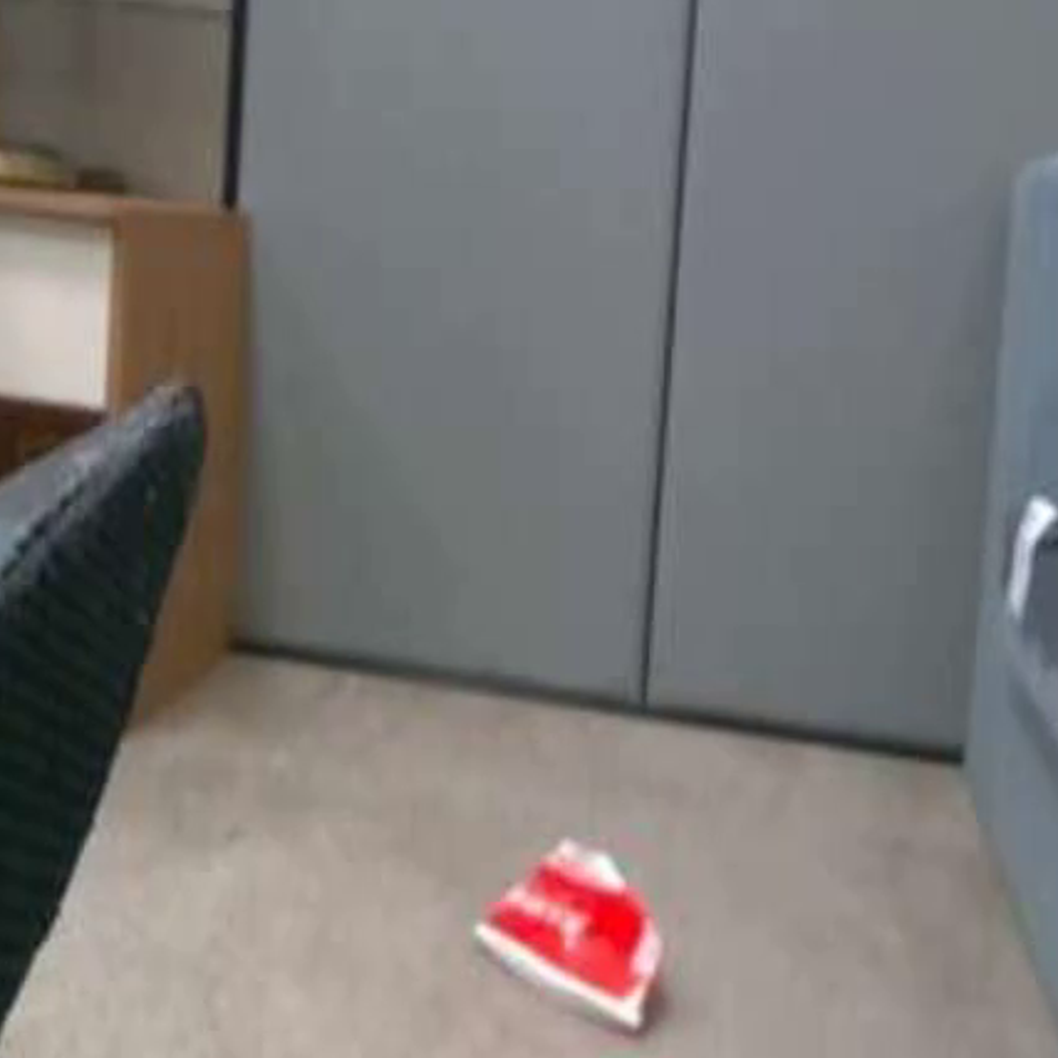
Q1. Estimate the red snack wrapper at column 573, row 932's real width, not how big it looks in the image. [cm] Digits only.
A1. 13.3

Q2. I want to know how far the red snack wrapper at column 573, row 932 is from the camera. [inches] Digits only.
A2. 38.7

